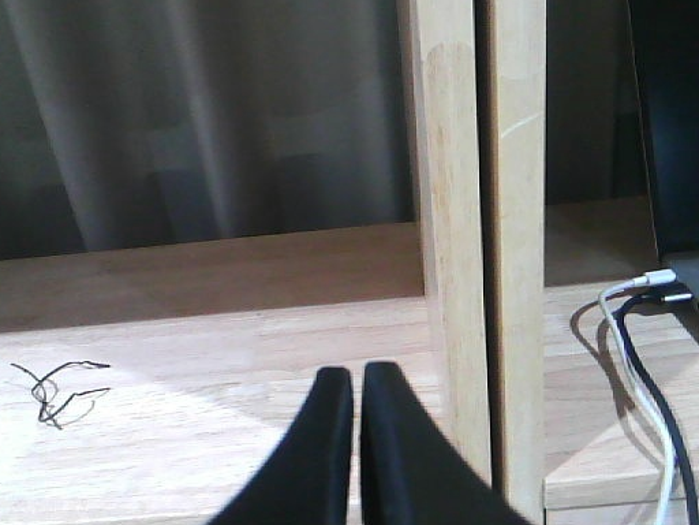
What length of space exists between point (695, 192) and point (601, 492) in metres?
0.228

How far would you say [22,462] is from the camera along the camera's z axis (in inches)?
14.36

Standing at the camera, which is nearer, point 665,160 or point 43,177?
point 665,160

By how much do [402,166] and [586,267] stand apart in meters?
0.218

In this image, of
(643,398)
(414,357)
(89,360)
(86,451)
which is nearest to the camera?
(643,398)

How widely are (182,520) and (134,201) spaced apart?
396mm

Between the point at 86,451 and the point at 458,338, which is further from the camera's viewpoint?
the point at 86,451

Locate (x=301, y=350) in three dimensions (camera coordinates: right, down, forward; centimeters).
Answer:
(-3.0, 5.5, 42.5)

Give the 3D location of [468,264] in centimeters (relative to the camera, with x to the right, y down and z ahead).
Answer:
(4.6, 0.1, 25.8)

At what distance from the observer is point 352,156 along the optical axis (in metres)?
0.635

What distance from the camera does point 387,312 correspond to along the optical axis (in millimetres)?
452

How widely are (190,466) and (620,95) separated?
1.513ft

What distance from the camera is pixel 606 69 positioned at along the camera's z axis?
57.0 centimetres

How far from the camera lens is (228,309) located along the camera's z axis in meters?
0.481

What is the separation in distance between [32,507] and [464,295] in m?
0.237

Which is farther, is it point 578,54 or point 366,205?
point 366,205

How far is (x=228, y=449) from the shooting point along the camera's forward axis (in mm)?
355

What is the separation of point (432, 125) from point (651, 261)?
30.0 cm

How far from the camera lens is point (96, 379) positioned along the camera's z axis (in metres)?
0.424

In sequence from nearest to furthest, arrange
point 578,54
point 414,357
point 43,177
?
1. point 414,357
2. point 578,54
3. point 43,177

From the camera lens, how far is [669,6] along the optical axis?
43.4 centimetres

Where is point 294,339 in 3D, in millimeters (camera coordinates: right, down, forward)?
(-35, 50, 436)

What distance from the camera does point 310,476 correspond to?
82 mm
